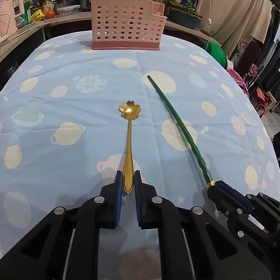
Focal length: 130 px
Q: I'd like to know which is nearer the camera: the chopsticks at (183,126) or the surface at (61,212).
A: The surface at (61,212).
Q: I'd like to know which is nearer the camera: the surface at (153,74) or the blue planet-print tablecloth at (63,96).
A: The blue planet-print tablecloth at (63,96).
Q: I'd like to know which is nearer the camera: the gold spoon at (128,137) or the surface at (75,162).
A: The surface at (75,162).
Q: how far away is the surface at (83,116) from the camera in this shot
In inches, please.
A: Depth: 6.3 inches.
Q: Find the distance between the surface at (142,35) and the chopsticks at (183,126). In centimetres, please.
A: ~25.9 centimetres
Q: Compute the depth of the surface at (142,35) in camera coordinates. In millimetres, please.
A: It's 255 millimetres away.
